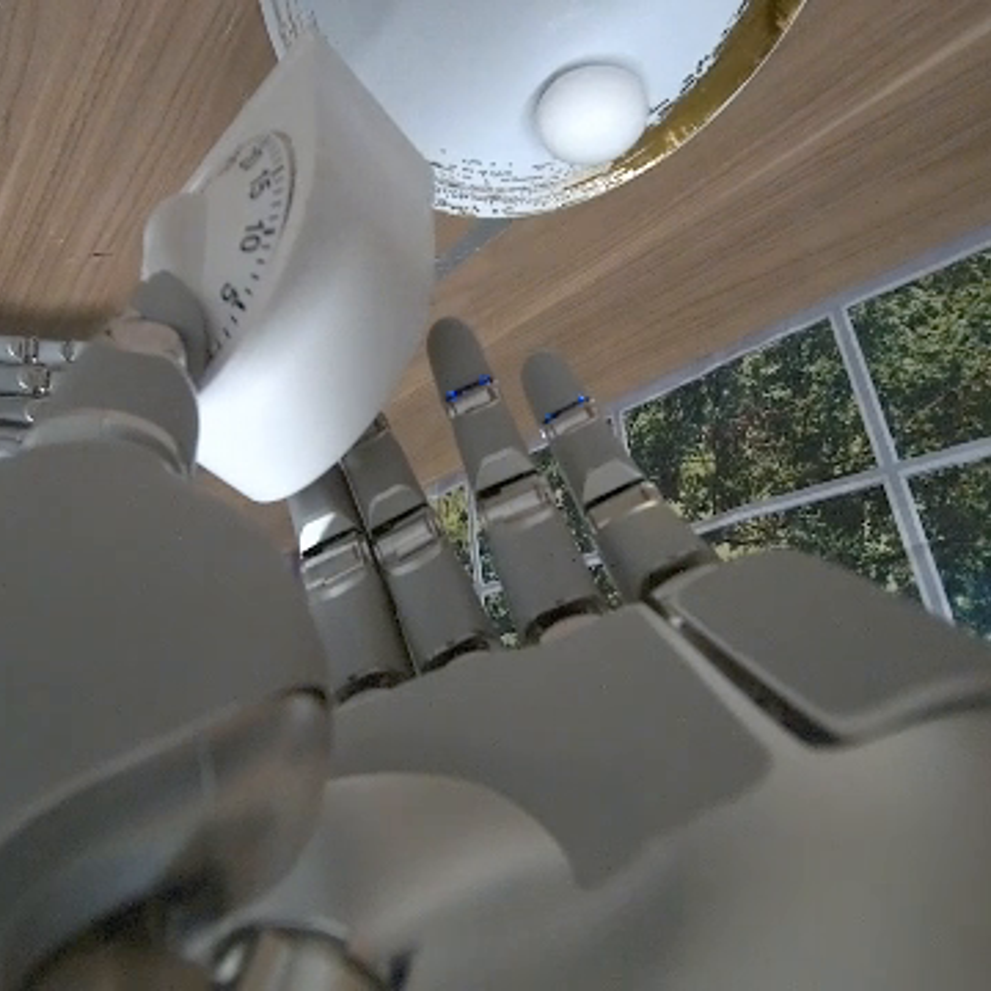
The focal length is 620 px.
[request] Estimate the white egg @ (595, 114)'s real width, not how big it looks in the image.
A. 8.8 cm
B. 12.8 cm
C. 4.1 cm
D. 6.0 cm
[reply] D
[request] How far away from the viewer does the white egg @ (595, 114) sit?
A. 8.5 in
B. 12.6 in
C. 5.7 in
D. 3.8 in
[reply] B
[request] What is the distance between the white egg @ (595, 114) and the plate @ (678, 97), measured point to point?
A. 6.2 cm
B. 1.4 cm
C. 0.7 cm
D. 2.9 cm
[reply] A
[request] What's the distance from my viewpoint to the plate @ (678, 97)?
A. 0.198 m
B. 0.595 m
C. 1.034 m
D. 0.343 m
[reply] D
